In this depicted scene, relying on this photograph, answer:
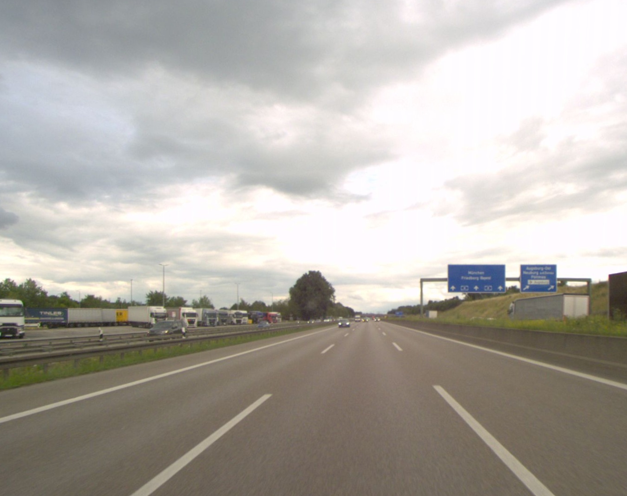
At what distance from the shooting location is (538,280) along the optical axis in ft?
198

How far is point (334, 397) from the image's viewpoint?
334 inches

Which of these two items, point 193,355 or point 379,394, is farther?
point 193,355

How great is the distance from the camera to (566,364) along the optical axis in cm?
1099

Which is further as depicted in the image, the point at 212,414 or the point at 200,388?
the point at 200,388

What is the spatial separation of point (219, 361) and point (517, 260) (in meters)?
55.8

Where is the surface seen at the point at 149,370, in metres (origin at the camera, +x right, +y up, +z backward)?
(-5.53, -4.26, -14.88)

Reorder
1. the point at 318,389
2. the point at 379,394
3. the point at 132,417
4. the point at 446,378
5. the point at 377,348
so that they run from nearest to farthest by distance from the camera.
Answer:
the point at 132,417 < the point at 379,394 < the point at 318,389 < the point at 446,378 < the point at 377,348

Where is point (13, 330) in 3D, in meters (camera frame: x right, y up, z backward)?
(-28.05, -8.20, -43.51)

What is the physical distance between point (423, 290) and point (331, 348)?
43969mm

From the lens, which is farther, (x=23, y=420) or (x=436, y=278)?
(x=436, y=278)

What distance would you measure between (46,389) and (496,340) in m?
16.7

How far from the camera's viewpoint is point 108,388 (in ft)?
37.2

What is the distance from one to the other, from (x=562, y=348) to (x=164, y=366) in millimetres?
13826

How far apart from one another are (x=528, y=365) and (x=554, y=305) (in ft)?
112

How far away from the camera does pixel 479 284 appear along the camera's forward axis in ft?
202

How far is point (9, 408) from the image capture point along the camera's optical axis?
30.1ft

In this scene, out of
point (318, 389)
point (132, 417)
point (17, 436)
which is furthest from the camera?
point (318, 389)

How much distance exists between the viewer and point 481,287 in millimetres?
61362

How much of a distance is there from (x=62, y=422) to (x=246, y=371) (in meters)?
6.64

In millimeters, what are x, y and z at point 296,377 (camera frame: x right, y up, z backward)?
(-446, -3671, -11787)

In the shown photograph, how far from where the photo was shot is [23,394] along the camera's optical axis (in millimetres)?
10942

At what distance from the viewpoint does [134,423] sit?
282 inches
